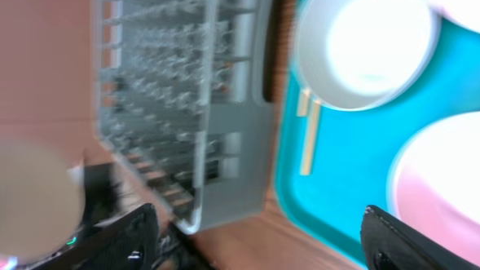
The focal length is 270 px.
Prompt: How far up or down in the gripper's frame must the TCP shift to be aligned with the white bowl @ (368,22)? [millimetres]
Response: up: 54 millimetres

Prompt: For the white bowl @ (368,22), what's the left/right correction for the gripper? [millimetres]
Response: right: 102 millimetres

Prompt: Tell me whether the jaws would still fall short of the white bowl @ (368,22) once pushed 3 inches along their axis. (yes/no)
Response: yes

